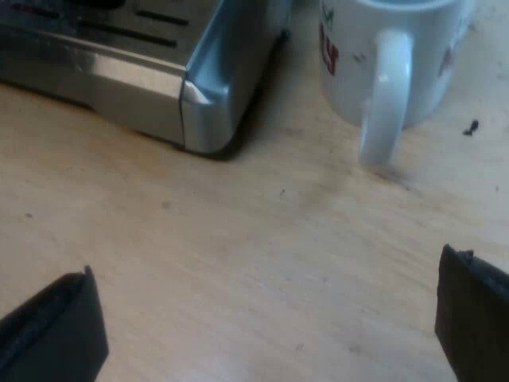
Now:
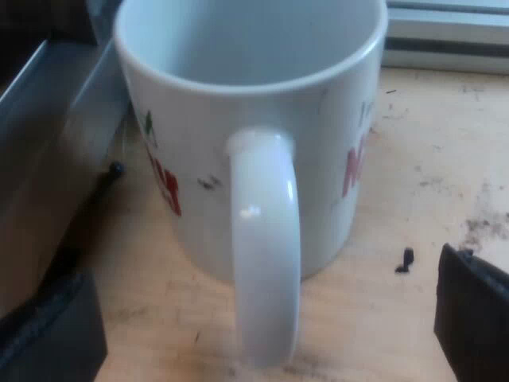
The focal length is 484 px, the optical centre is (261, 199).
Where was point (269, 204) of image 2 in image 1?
[395, 74]
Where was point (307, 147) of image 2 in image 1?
[422, 44]
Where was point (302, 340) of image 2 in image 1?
[393, 162]
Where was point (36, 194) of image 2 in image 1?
[253, 51]
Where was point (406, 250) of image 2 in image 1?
[474, 121]
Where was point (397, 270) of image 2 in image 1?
[464, 133]
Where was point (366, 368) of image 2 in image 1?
[428, 182]
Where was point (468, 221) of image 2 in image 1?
out of view
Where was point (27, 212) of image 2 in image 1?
[249, 62]
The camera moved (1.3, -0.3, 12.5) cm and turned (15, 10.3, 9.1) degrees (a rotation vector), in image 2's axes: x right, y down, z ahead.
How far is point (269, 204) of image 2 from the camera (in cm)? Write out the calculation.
Same point in image 1: (395, 74)
Lens distortion: small
Without the rotation = (395, 74) rotated by (-15, -10.3, -9.1) degrees = (292, 193)
Disparity in x = 292 − 269 = 23 px
Pixels from centre = 292 − 261 = 31 px
Depth = (focal length × move right − pixels from centre × move ahead) / disparity = (484 × 1.3 − 31 × 12.5) / 23 = (629.2 − 387.5) / 23 = 241.7 / 23 = 10.5 cm
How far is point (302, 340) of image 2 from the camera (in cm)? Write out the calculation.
Same point in image 1: (393, 162)
Lens distortion: small
Without the rotation = (393, 162) rotated by (-15, -10.3, -9.1) degrees = (306, 275)
Disparity in y = 275 − 340 = -65 px
Pixels from centre = 275 − 199 = 76 px
Depth = (focal length × move down − pixels from centre × move ahead) / disparity = (484 × (-0.3) − 76 × 12.5) / (-65) = (-145.2 − 950) / (-65) = -1095.2 / (-65) = 16.8 cm
